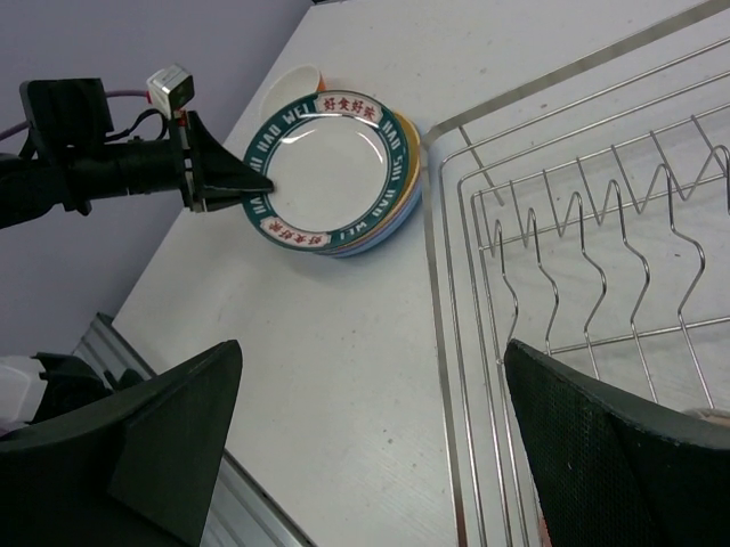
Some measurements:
I'd like to know which is nearer the camera: pixel x=472, y=125 or pixel x=412, y=467. Use a full sentence.
Answer: Checking pixel x=472, y=125 against pixel x=412, y=467, the one with less depth is pixel x=412, y=467.
Report the point-to-point distance between pixel x=70, y=504 and pixel x=148, y=348. Use centimeters. Use a full sentence.
Answer: In the real scene, pixel x=70, y=504 and pixel x=148, y=348 are separated by 68.4 centimeters, point to point.
Report the depth value at pixel x=148, y=348. Use centimeters. Use a full sentence.
Answer: By my estimate, pixel x=148, y=348 is 67.7 centimeters from the camera.
Pixel x=420, y=417 vs pixel x=145, y=206, which is nearer the lens? Use a full sentence.
Answer: Checking pixel x=420, y=417 against pixel x=145, y=206, the one with less depth is pixel x=420, y=417.
